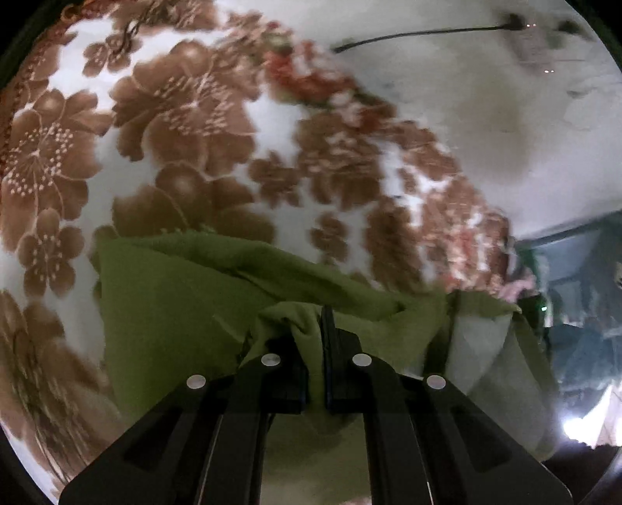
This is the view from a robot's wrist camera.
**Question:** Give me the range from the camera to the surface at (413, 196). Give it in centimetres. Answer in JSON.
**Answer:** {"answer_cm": 48.3}

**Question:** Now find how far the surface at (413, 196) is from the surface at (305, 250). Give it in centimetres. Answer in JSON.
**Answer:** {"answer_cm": 32.1}

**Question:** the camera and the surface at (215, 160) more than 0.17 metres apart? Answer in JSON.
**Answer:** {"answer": true}

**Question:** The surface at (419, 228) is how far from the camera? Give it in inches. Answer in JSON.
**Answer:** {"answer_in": 19.9}

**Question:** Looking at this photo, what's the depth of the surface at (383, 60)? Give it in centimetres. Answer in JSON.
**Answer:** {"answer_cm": 34.2}

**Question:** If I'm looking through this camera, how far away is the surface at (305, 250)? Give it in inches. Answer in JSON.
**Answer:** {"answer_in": 11.7}

